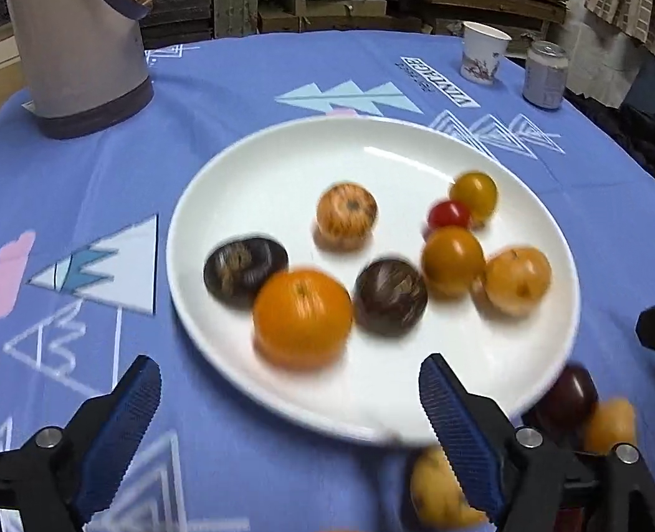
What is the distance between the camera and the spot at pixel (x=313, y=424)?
roughly 14.3 centimetres
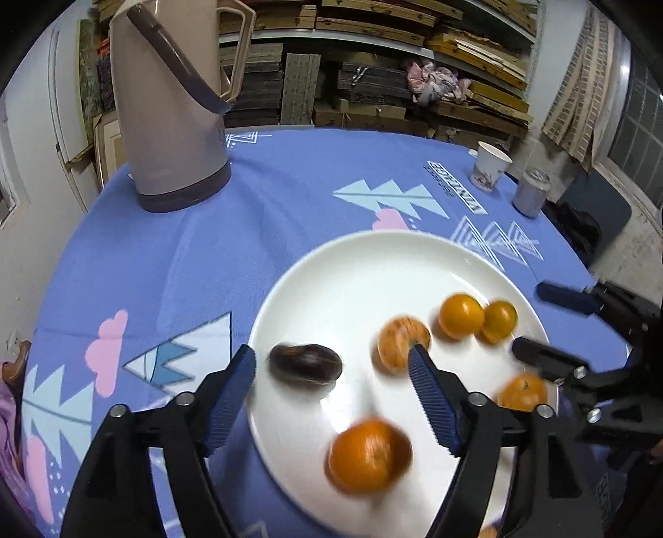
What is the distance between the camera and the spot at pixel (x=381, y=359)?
roughly 18.4 centimetres
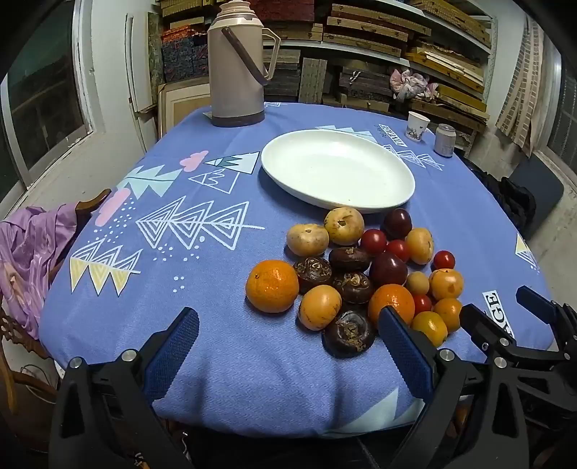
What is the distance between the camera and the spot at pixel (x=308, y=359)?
roughly 16.8 centimetres
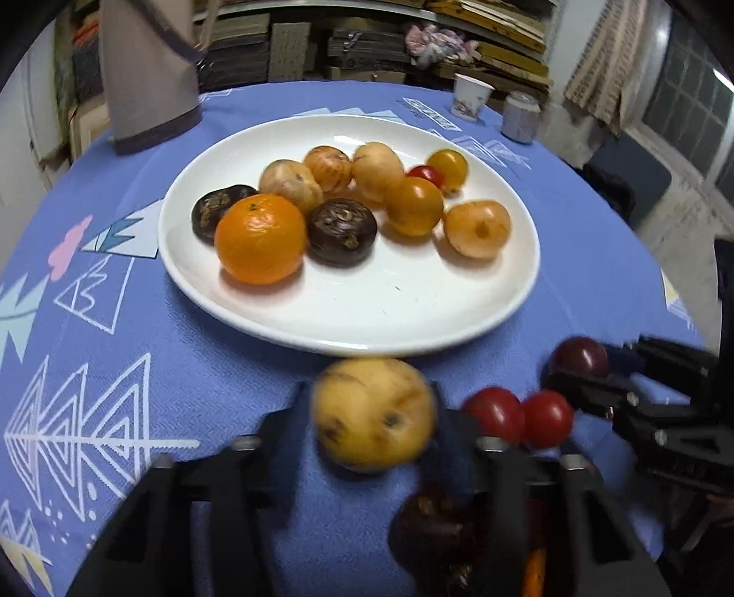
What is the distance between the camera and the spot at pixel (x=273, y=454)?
roughly 7.0 centimetres
